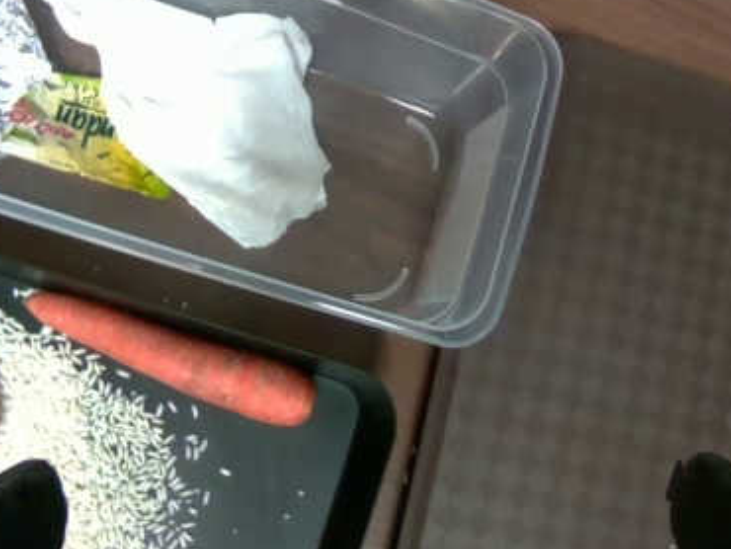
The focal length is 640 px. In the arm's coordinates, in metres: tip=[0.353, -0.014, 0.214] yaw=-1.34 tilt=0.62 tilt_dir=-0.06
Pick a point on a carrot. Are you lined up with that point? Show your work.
Carrot: pixel (236, 380)
Where the gripper would land if lowered straight down: (279, 395)
Error right in the picture ≈ -0.020 m
Error up in the picture ≈ 0.007 m
Picture right, in the arm's axes = (cos(yaw), sin(yaw)) = (cos(-1.34), sin(-1.34)) = (0.229, -0.973)
Picture up, in the arm's axes = (-sin(yaw), cos(yaw)) = (0.973, 0.229)
Move = error right × picture right + error up × picture up = -0.020 × (0.229, -0.973) + 0.007 × (0.973, 0.229) = (0.002, 0.021) m
New position = tip + move = (0.353, -0.014) + (0.002, 0.021) = (0.355, 0.007) m
Distance to move = √(0.002² + 0.021²) = 0.021 m
Lined up (within 0.02 m)? 0.021 ≥ 0.02, so no
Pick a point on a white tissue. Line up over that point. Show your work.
White tissue: pixel (210, 111)
Where the gripper would land if lowered straight down: (279, 395)
Error right in the picture ≈ -0.036 m
Error up in the picture ≈ 0.127 m
Picture right, in the arm's axes = (cos(yaw), sin(yaw)) = (cos(-1.34), sin(-1.34)) = (0.229, -0.973)
Picture up, in the arm's axes = (-sin(yaw), cos(yaw)) = (0.973, 0.229)
Move = error right × picture right + error up × picture up = -0.036 × (0.229, -0.973) + 0.127 × (0.973, 0.229) = (0.115, 0.064) m
New position = tip + move = (0.353, -0.014) + (0.115, 0.064) = (0.468, 0.050) m
Distance to move = √(0.115² + 0.064²) = 0.132 m
Lined up to begin with (within 0.02 m)? 0.132 ≥ 0.02, so no
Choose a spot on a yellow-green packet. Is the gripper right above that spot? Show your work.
Yellow-green packet: pixel (60, 135)
Where the gripper would land if lowered straight down: (279, 395)
Error right in the picture ≈ -0.102 m
Error up in the picture ≈ 0.115 m
Picture right, in the arm's axes = (cos(yaw), sin(yaw)) = (cos(-1.34), sin(-1.34)) = (0.229, -0.973)
Picture up, in the arm's axes = (-sin(yaw), cos(yaw)) = (0.973, 0.229)
Move = error right × picture right + error up × picture up = -0.102 × (0.229, -0.973) + 0.115 × (0.973, 0.229) = (0.089, 0.126) m
New position = tip + move = (0.353, -0.014) + (0.089, 0.126) = (0.442, 0.112) m
Distance to move = √(0.089² + 0.126²) = 0.154 m
Lined up (within 0.02 m)? 0.154 ≥ 0.02, so no
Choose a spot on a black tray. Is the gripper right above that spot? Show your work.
Black tray: pixel (279, 530)
Where the gripper would land if lowered straight down: (279, 395)
Error right in the picture ≈ 0.003 m
Error up in the picture ≈ -0.065 m
Picture right, in the arm's axes = (cos(yaw), sin(yaw)) = (cos(-1.34), sin(-1.34)) = (0.229, -0.973)
Picture up, in the arm's axes = (-sin(yaw), cos(yaw)) = (0.973, 0.229)
Move = error right × picture right + error up × picture up = 0.003 × (0.229, -0.973) + (-0.065) × (0.973, 0.229) = (-0.063, -0.018) m
New position = tip + move = (0.353, -0.014) + (-0.063, -0.018) = (0.290, -0.032) m
Distance to move = √((-0.063)² + (-0.018)²) = 0.066 m
Lined up (within 0.02 m)? 0.066 ≥ 0.02, so no
